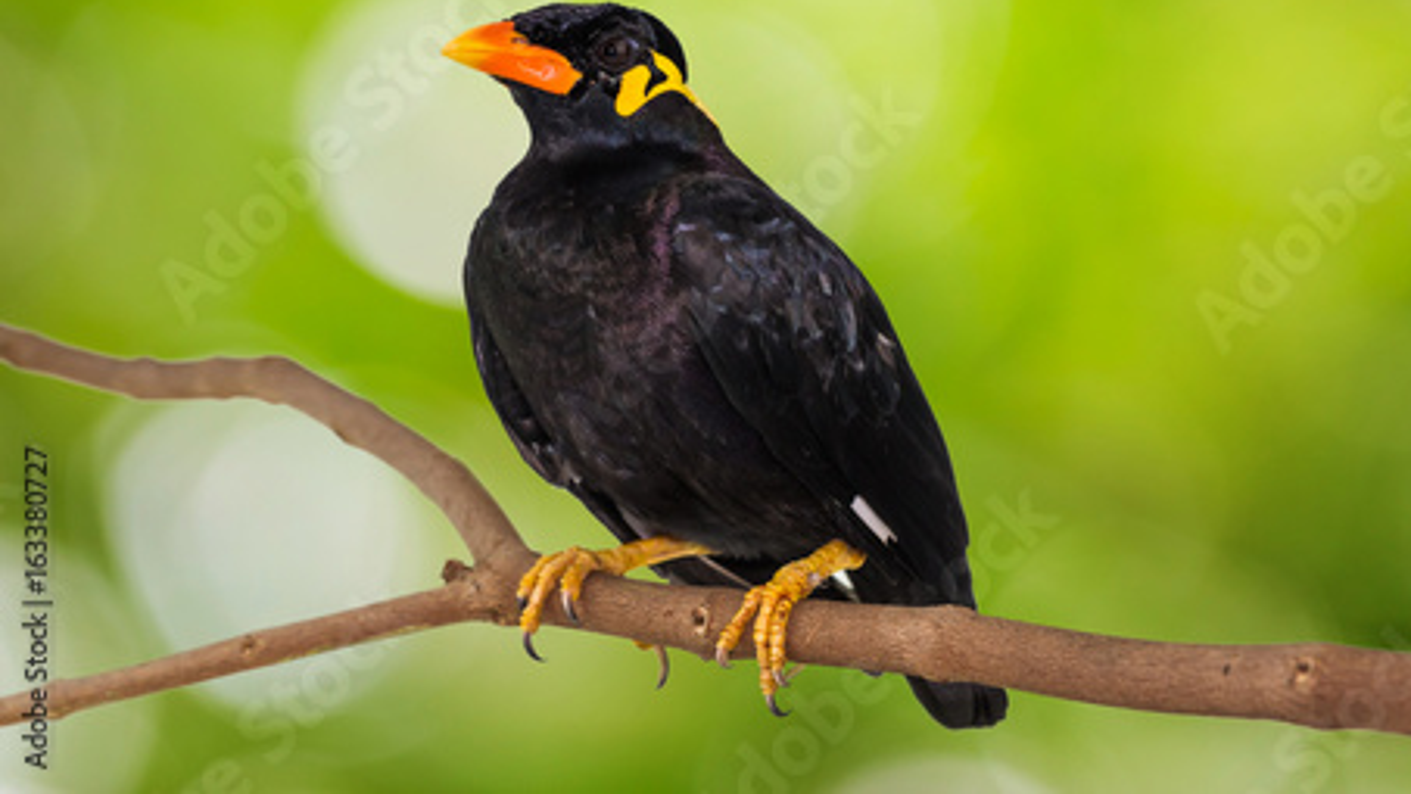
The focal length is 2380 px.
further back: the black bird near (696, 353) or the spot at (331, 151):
spot at (331, 151)
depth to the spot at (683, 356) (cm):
65.7
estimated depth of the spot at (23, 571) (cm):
75.0
